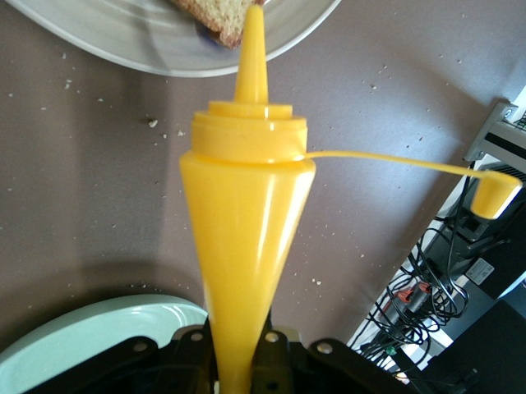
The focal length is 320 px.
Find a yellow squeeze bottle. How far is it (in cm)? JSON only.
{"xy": [247, 174], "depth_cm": 8.5}
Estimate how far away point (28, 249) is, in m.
0.194
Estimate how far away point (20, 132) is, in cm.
15.7
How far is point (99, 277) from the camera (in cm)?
23.4
